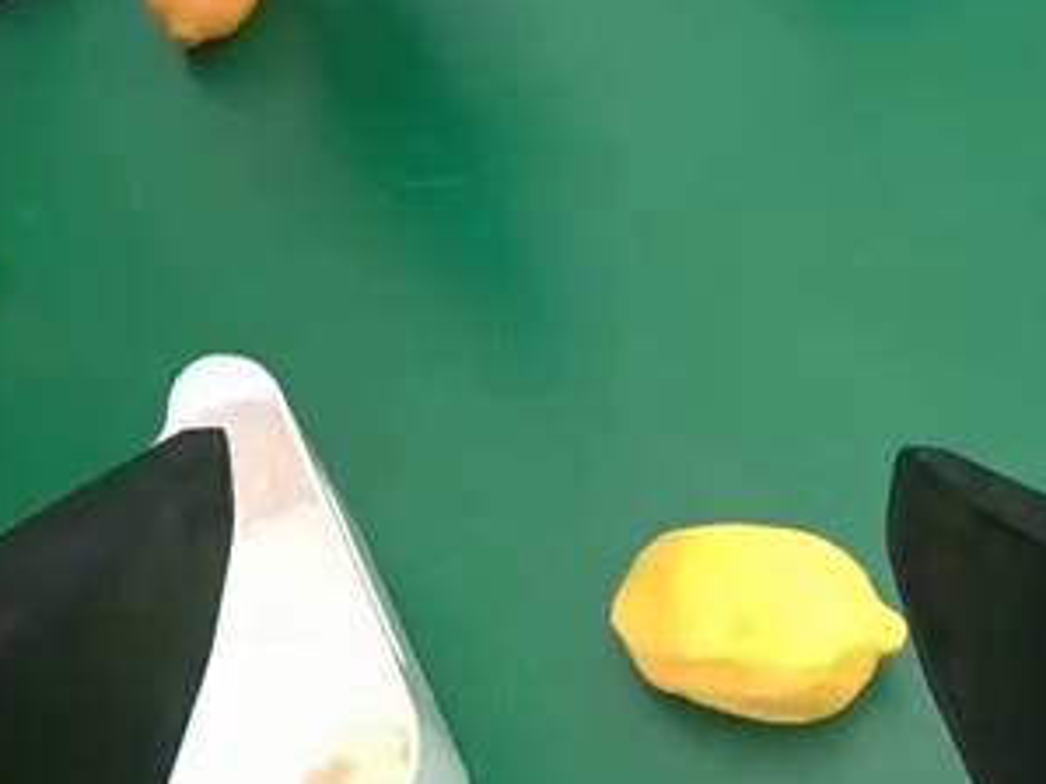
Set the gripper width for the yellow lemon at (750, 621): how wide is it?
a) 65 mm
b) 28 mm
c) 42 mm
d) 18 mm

a) 65 mm

